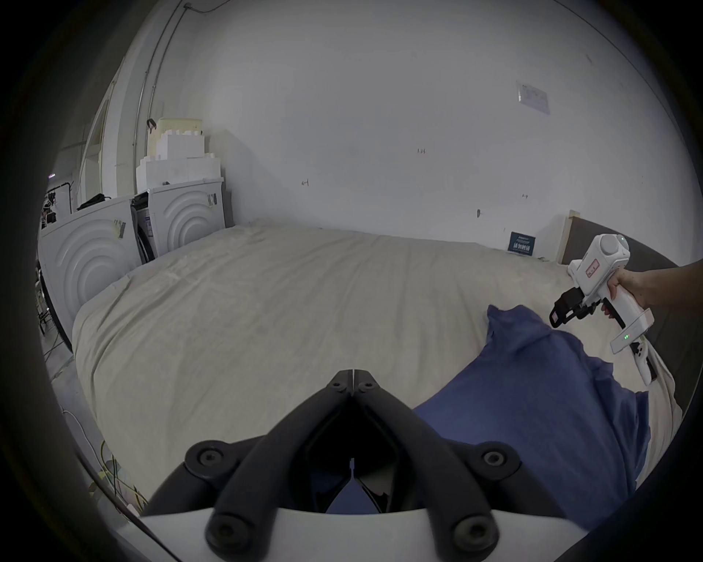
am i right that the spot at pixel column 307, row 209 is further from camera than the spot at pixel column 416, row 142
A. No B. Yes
B.
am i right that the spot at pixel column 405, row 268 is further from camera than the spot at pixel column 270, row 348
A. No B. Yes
B.
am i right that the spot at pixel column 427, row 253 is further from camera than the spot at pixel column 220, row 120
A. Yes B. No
B.
